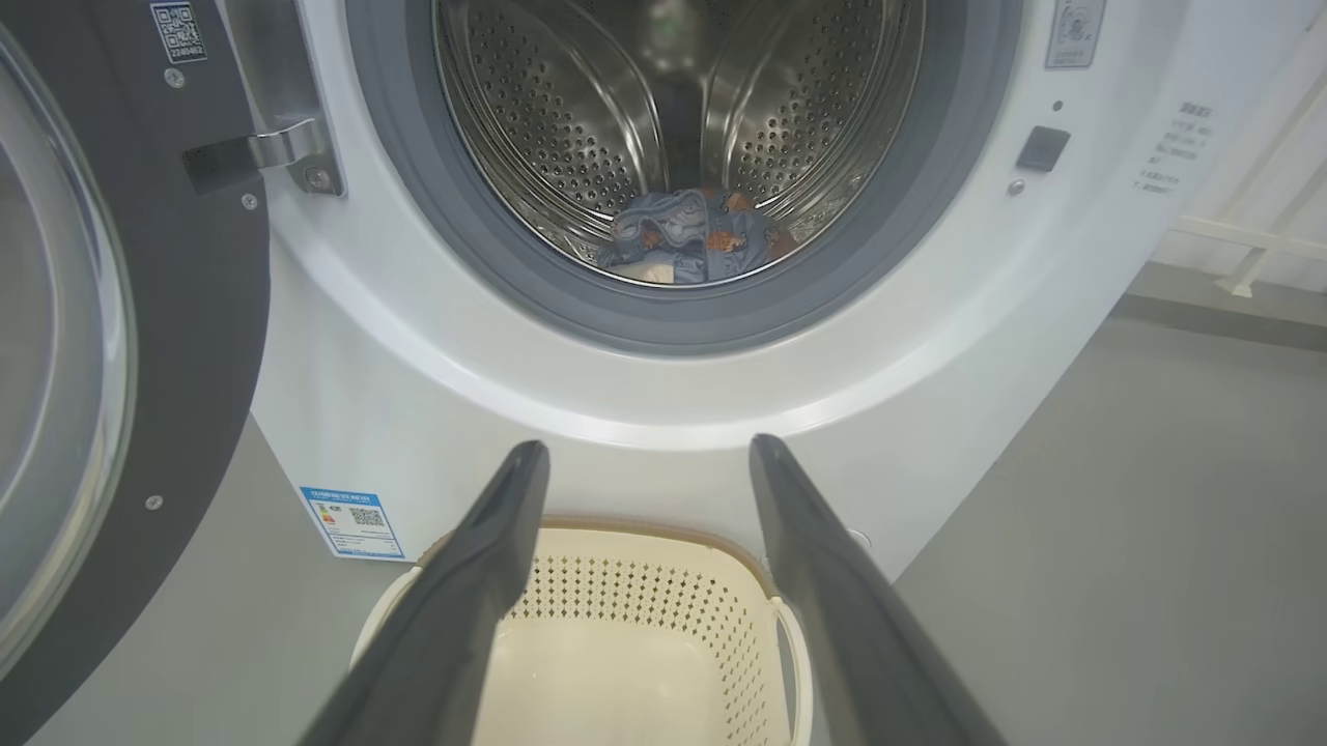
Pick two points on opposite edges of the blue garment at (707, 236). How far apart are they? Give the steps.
True size ~ 15.5 cm
Endpoints: (614, 236), (779, 236)
Apparent size = 779 - 614 = 165 px
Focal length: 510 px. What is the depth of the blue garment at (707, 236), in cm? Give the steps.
Depth = focal length * true size / apparent size = 510 * 15.5 / 165 = 47.9 cm
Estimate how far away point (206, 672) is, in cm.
41.3
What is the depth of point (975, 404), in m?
0.362
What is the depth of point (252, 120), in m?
0.223
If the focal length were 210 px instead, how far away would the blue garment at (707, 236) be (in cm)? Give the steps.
Depth = focal length * true size / apparent size = 210 * 15.5 / 165 = 19.7 cm
